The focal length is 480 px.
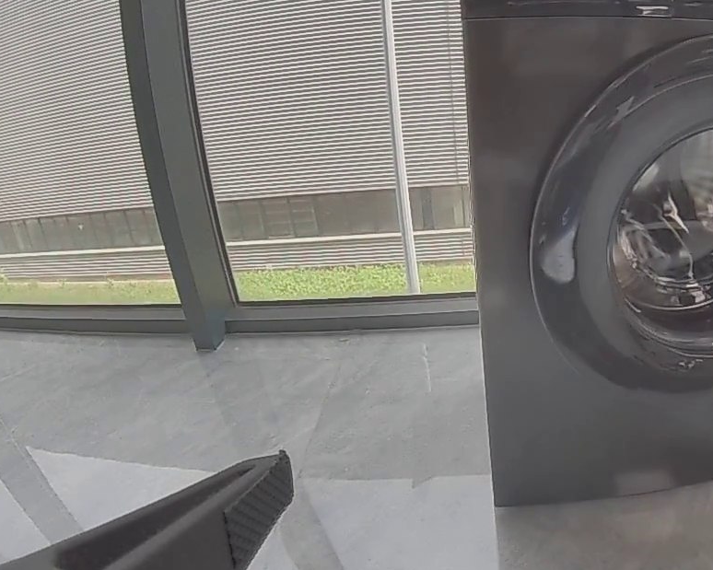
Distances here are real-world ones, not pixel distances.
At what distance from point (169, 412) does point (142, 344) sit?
0.39m

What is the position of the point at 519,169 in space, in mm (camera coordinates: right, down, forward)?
(165, -119, 464)

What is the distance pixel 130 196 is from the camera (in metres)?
1.38

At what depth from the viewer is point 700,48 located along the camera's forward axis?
355 millimetres

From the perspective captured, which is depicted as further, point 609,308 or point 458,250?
point 458,250

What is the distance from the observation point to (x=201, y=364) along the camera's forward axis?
129.7 centimetres

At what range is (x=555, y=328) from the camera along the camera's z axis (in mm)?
521

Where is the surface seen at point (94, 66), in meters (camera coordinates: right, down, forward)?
(-0.763, -0.569, 1.236)

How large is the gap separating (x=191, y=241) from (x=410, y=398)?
67.1cm

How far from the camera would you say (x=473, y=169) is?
0.48 meters

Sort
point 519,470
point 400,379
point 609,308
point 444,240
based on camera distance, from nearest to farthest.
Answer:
point 609,308, point 519,470, point 400,379, point 444,240

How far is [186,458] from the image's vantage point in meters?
0.98

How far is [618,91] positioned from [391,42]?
0.76 m

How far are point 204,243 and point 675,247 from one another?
113.1 cm

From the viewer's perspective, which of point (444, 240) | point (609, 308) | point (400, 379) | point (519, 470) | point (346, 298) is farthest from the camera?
point (346, 298)

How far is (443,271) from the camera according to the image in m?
1.27

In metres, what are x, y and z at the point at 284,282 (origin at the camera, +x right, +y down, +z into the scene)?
(-0.206, -0.006, 1.399)

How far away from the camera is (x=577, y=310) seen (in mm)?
509

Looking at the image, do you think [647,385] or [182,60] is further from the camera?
[182,60]

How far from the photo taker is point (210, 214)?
131.8cm

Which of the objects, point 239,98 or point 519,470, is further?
point 239,98

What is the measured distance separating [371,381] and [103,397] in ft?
2.28

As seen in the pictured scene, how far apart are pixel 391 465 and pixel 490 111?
66.6cm
